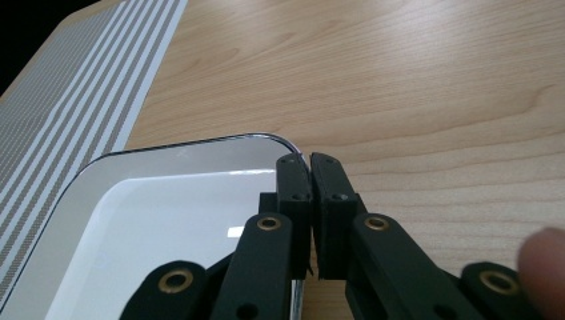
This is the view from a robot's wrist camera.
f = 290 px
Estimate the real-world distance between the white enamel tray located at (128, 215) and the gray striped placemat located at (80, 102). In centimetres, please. 21.6 cm
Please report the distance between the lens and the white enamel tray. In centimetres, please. 17.2 cm
